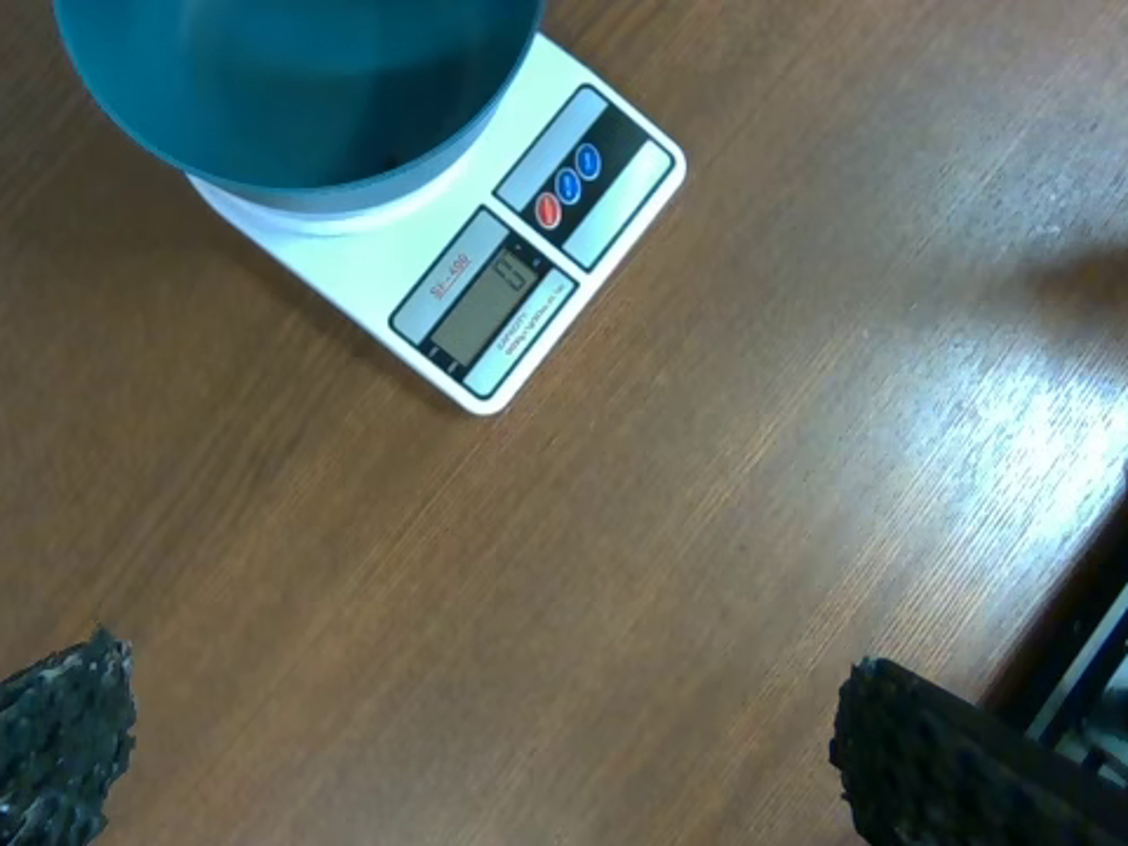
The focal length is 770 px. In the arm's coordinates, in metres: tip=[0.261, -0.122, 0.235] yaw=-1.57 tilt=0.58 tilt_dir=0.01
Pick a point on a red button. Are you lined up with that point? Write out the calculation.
Red button: at (551, 212)
Going straight down, the gripper lands at: (497, 566)
Error right in the picture ≈ 0.022 m
Error up in the picture ≈ 0.155 m
Picture right, in the arm's axes = (cos(yaw), sin(yaw)) = (cos(-1.57), sin(-1.57)) = (0.001, -1.000)
Picture up, in the arm's axes = (-sin(yaw), cos(yaw)) = (1.000, 0.001)
Move = error right · picture right + error up · picture up = 0.022 · (0.001, -1.000) + 0.155 · (1.000, 0.001) = (0.155, -0.022) m
New position = tip + move = (0.261, -0.122) + (0.155, -0.022) = (0.416, -0.144) m
Length of the move = √(0.155² + (-0.022)²) = 0.157 m
Lined up (within 0.02 m)? 0.157 ≥ 0.02, so no
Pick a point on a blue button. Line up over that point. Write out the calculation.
Blue button: at (586, 156)
Going straight down, the gripper lands at: (497, 566)
Error right in the picture ≈ 0.038 m
Error up in the picture ≈ 0.181 m
Picture right, in the arm's axes = (cos(yaw), sin(yaw)) = (cos(-1.57), sin(-1.57)) = (0.001, -1.000)
Picture up, in the arm's axes = (-sin(yaw), cos(yaw)) = (1.000, 0.001)
Move = error right · picture right + error up · picture up = 0.038 · (0.001, -1.000) + 0.181 · (1.000, 0.001) = (0.181, -0.038) m
New position = tip + move = (0.261, -0.122) + (0.181, -0.038) = (0.442, -0.160) m
Length of the move = √(0.181² + (-0.038)²) = 0.185 m
Lined up before moving (within 0.02 m)? 0.185 ≥ 0.02, so no
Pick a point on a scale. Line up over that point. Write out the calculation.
Scale: at (461, 269)
Going straight down, the gripper lands at: (497, 566)
Error right in the picture ≈ -0.016 m
Error up in the picture ≈ 0.128 m
Picture right, in the arm's axes = (cos(yaw), sin(yaw)) = (cos(-1.57), sin(-1.57)) = (0.001, -1.000)
Picture up, in the arm's axes = (-sin(yaw), cos(yaw)) = (1.000, 0.001)
Move = error right · picture right + error up · picture up = -0.016 · (0.001, -1.000) + 0.128 · (1.000, 0.001) = (0.128, 0.016) m
New position = tip + move = (0.261, -0.122) + (0.128, 0.016) = (0.389, -0.106) m
Length of the move = √(0.128² + 0.016²) = 0.129 m
Lined up before moving (within 0.02 m)? 0.129 ≥ 0.02, so no
